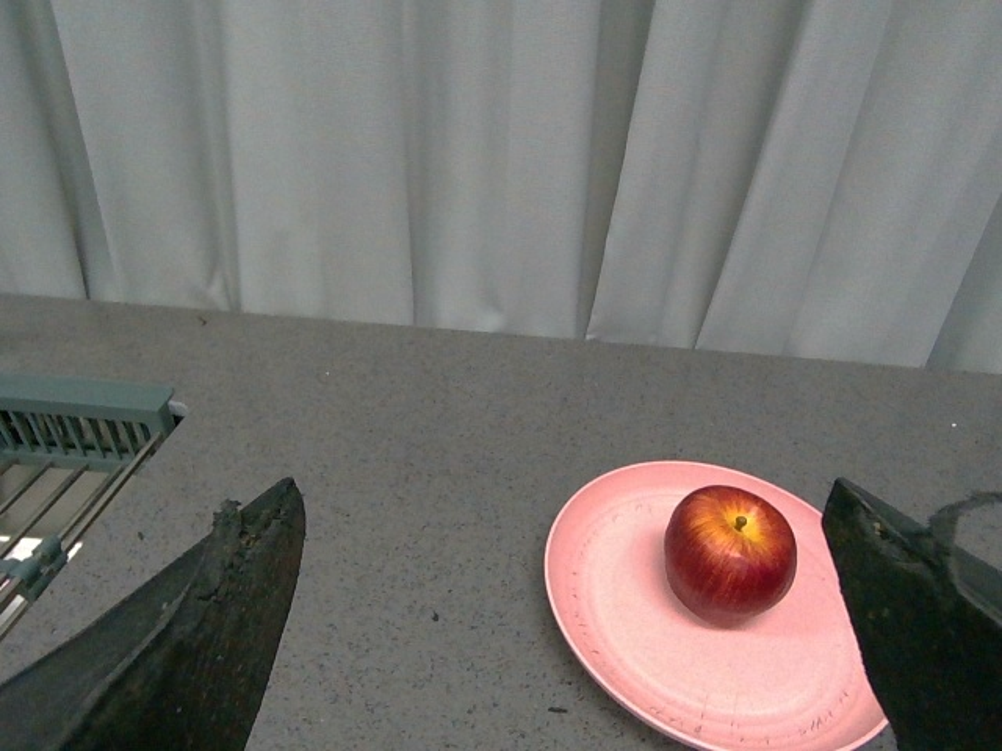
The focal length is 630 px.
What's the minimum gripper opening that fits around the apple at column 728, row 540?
8.2 centimetres.
